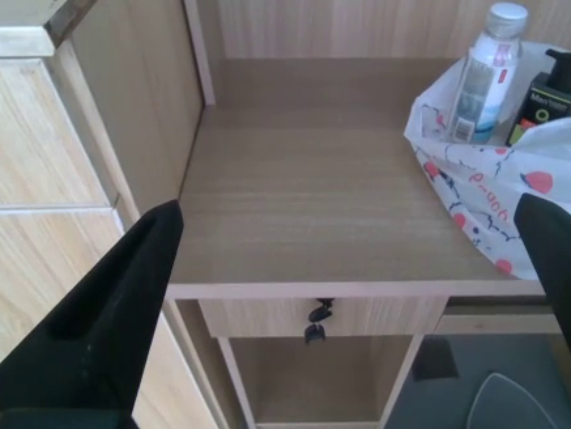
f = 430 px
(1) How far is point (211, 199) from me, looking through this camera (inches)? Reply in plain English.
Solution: Point (211, 199) appears at a camera distance of 20.0 in.
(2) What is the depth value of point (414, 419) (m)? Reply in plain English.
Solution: Seen from the camera, point (414, 419) lies at a depth of 0.966 m.
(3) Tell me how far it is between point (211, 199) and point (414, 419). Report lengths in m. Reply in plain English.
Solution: The direct distance between point (211, 199) and point (414, 419) works out to 0.775 m.
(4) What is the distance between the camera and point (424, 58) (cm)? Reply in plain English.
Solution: The camera sees point (424, 58) at a depth of 70.4 cm.
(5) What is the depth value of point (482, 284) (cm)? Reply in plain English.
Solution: The z-distance from the camera to point (482, 284) is 42.3 cm.
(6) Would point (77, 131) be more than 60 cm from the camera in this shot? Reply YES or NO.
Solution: NO
